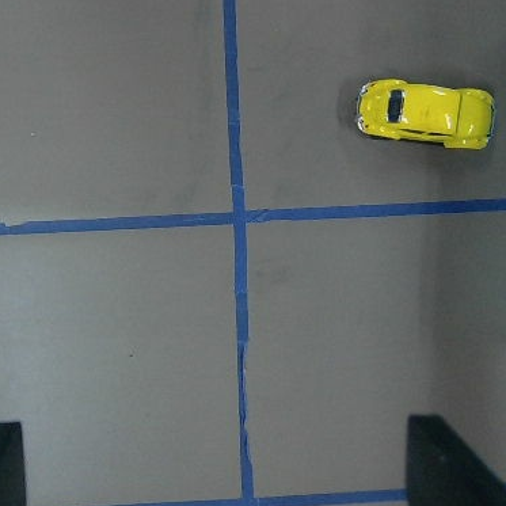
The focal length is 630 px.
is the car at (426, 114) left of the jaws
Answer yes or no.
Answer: No
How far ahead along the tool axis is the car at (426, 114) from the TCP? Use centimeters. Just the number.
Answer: 33
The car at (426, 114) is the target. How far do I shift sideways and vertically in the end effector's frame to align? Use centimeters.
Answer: right 19 / up 9
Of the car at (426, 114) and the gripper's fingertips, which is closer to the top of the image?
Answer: The car at (426, 114)
